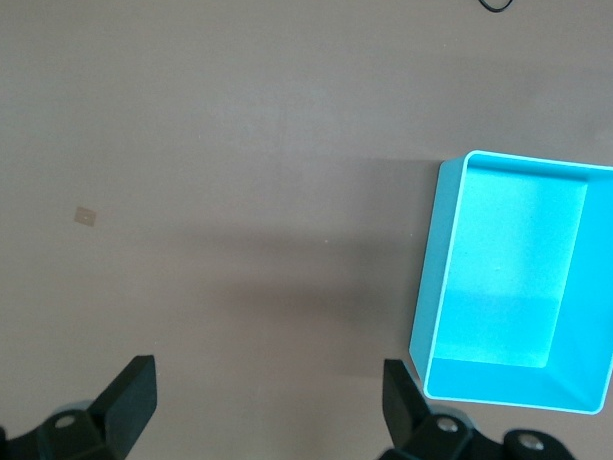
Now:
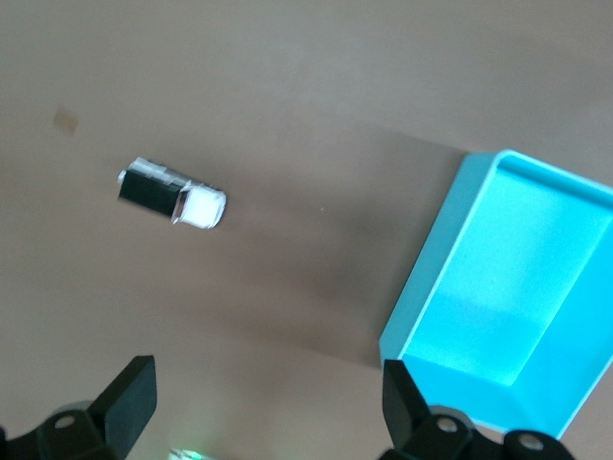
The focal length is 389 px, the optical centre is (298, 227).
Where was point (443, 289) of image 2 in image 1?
[453, 288]
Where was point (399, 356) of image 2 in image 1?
[429, 361]
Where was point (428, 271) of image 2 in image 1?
[435, 273]
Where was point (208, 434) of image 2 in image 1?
out of view
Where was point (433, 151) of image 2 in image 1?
[411, 167]
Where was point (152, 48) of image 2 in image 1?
[150, 137]
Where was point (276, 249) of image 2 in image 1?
[293, 287]
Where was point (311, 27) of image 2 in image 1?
[280, 90]
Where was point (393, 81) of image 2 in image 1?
[360, 117]
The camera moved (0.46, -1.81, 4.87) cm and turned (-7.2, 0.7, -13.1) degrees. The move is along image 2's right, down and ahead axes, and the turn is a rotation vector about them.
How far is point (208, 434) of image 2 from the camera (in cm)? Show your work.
In image 1: out of view, so can't triangulate
Estimated depth: about 62.1 cm
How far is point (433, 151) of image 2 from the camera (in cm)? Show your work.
In image 1: (411, 167)
Lens distortion: small
Corrected for the turn = (411, 167) rotated by (7.2, -0.7, 13.1) degrees = (425, 144)
Disparity in x = 425 - 433 = -8 px, too small to triangulate
Estimated depth: about 49.5 cm
